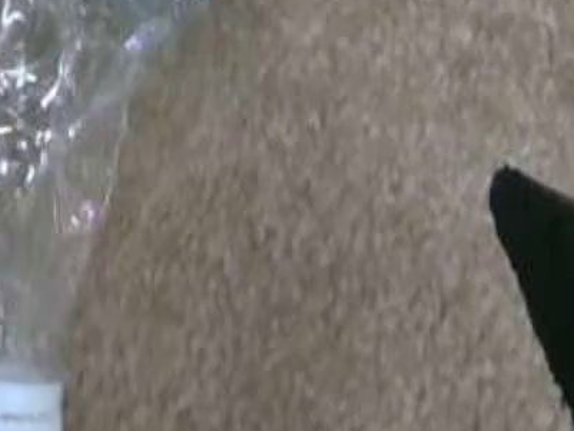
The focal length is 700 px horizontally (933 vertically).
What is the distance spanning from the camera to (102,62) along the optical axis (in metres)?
0.12

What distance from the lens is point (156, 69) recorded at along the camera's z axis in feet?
0.47

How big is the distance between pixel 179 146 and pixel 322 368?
44 mm

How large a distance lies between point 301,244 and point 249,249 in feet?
0.04

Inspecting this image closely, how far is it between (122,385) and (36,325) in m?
0.02

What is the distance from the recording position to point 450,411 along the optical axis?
0.14 m

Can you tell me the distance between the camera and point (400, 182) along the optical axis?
15.0 centimetres

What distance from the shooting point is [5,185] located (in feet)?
0.38

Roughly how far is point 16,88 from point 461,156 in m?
0.09

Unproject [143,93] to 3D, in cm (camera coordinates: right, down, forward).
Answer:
(-3.0, -1.9, 14.1)

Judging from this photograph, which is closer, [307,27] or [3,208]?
[3,208]

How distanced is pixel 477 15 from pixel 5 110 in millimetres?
103

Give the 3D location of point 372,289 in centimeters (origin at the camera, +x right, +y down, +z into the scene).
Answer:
(1.6, 1.1, 14.5)

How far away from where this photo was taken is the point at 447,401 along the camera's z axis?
0.478 feet

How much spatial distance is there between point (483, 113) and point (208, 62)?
0.06 meters

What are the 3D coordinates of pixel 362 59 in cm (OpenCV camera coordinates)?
(1.5, -2.5, 15.2)

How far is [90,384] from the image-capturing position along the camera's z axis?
0.13 metres

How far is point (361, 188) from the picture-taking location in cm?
14.8

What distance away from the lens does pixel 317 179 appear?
0.15 m
